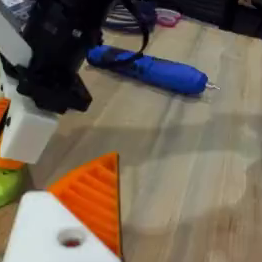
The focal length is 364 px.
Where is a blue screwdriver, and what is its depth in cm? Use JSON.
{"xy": [148, 69], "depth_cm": 58.6}
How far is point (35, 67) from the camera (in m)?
0.297
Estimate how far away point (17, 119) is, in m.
0.301
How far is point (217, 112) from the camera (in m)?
0.572
